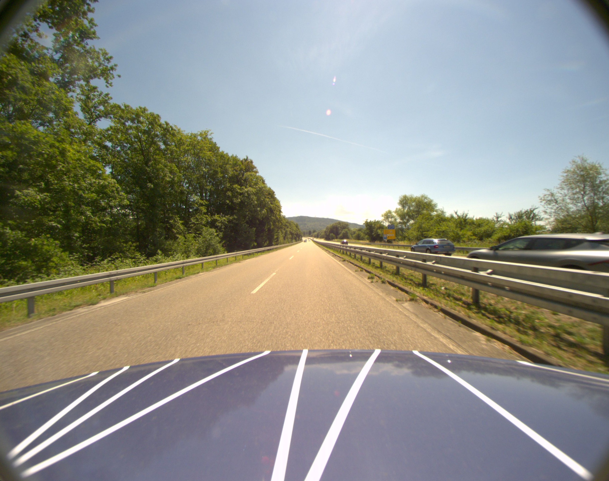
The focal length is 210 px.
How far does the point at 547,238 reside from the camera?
18.0m

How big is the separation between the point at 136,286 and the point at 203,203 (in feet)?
60.6

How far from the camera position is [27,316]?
554cm

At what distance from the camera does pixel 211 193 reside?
29148 mm

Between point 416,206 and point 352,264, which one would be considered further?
point 416,206

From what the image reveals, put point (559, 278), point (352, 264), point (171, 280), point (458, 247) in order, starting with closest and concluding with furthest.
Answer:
point (559, 278)
point (171, 280)
point (352, 264)
point (458, 247)

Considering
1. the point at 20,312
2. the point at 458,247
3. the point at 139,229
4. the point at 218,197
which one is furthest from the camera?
the point at 218,197

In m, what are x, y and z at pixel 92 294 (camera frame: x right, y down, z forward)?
(-7.84, 1.89, 7.88)

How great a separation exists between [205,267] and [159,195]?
34.8ft

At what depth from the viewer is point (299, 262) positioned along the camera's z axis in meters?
16.4

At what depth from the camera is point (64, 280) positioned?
323 inches

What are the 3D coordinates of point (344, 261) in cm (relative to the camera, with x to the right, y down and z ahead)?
(274, 131, 1500)

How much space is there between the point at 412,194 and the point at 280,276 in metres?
48.4

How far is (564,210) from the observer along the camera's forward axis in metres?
16.0

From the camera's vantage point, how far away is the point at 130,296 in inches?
280

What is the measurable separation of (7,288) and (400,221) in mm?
57847

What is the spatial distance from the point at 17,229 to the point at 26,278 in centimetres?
173

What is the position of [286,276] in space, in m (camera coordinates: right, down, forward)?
(-0.87, 1.58, 10.01)

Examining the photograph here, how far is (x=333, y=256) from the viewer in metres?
20.1

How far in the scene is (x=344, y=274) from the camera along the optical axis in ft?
33.1

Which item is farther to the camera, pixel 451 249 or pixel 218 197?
pixel 218 197

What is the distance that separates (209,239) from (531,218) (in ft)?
110

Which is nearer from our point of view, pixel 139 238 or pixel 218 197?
pixel 139 238
